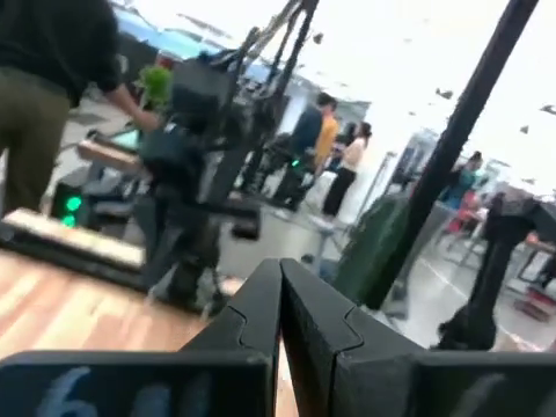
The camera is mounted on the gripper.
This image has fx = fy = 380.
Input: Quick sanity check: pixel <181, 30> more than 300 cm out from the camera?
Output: Yep.
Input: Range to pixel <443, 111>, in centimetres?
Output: 504.6 cm.
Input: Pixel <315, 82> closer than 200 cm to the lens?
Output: Nope.
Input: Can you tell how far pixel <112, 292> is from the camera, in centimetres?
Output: 66.5 cm.
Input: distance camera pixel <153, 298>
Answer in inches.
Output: 27.6 in.
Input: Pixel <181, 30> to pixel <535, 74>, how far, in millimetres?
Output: 4105 mm.
